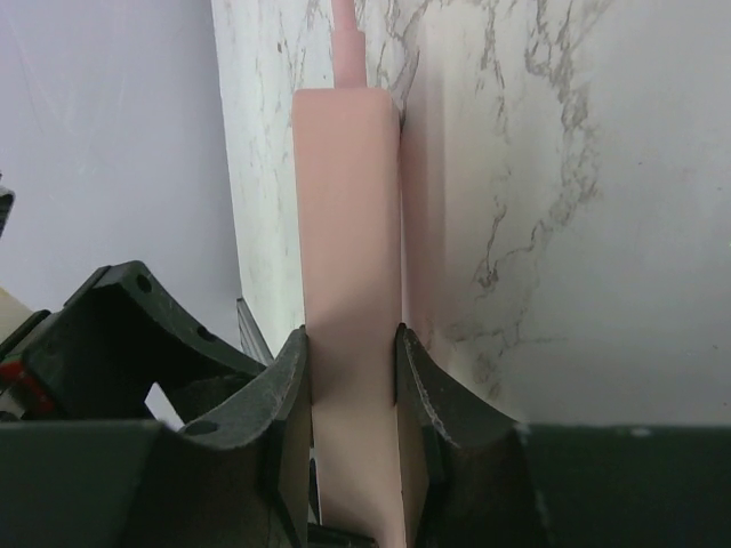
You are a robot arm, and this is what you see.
For the spot at (599, 25) versus the spot at (231, 193), closer to the camera is the spot at (599, 25).
Depth comparison of the spot at (441, 139) and the spot at (689, 78): the farther is the spot at (441, 139).
Of the spot at (674, 163) and the spot at (396, 404), the one nearer the lens is the spot at (674, 163).
The spot at (472, 178) is at a depth of 12 cm.
